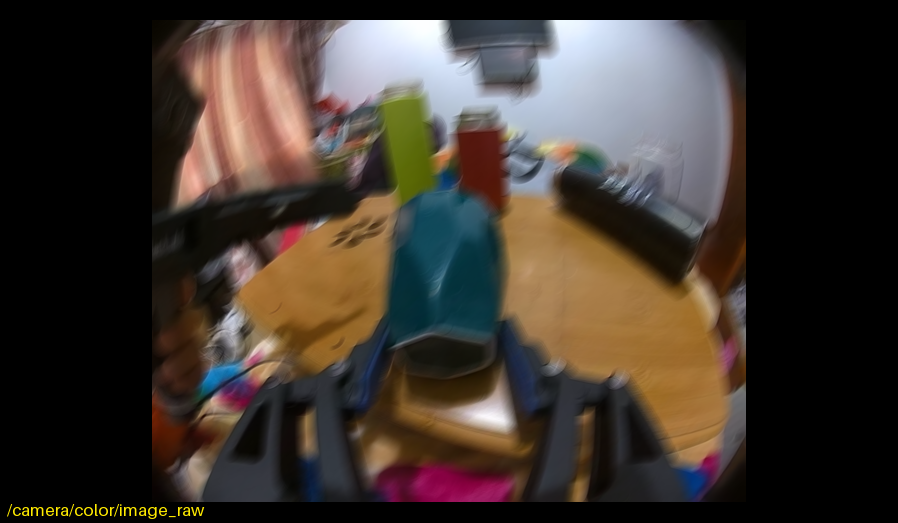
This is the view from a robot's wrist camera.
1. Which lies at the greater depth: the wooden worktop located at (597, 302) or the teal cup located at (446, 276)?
wooden worktop
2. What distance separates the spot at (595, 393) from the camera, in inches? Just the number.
2.4
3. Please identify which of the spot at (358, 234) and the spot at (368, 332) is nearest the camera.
spot at (368, 332)
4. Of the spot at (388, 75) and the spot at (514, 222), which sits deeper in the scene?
spot at (388, 75)
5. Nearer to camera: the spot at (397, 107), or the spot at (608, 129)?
spot at (397, 107)
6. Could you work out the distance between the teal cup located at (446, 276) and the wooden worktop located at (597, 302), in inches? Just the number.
4.8
